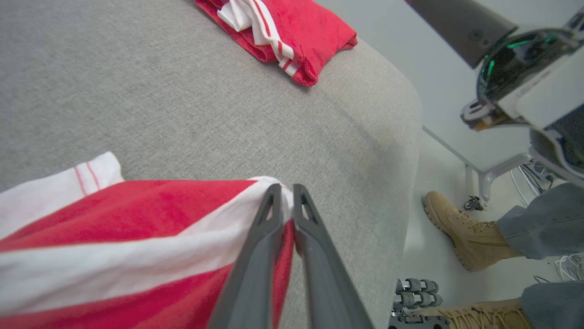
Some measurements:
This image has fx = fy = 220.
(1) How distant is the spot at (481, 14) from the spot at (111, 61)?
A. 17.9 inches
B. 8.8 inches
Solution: B.
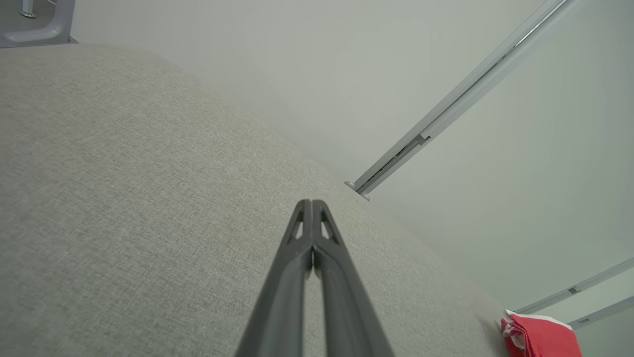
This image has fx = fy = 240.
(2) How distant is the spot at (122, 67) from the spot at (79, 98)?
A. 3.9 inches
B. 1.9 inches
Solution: A.
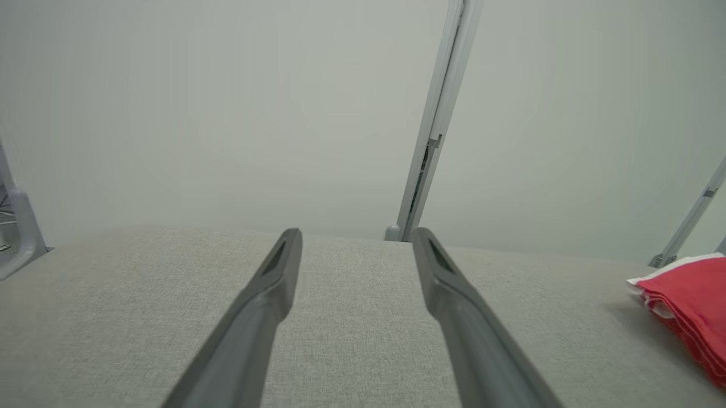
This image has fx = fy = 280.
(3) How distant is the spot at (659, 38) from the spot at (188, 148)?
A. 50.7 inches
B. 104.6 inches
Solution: A.
